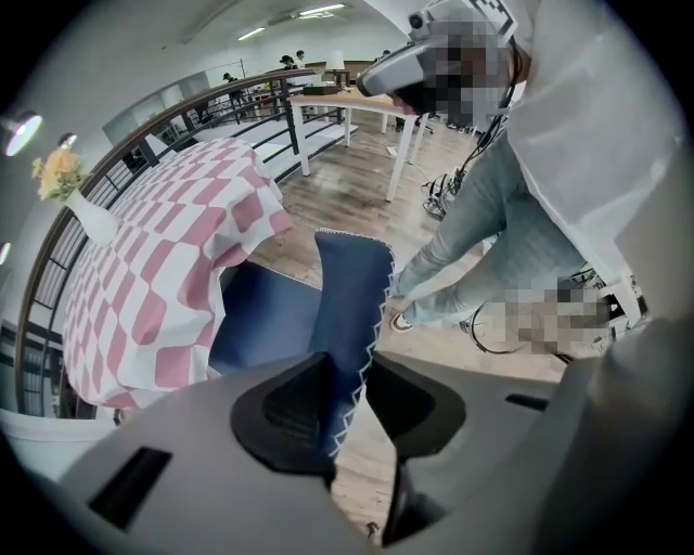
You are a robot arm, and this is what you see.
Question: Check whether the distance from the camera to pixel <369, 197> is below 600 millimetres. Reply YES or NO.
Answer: NO.

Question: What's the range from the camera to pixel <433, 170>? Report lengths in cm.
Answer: 166.3 centimetres.

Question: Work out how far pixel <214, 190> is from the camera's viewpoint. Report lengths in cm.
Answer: 26.9 centimetres.

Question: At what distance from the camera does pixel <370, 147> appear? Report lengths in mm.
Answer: 1865 millimetres.

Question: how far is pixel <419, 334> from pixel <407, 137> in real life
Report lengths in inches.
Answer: 49.4 inches.

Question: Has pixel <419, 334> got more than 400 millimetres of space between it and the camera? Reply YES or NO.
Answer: YES.

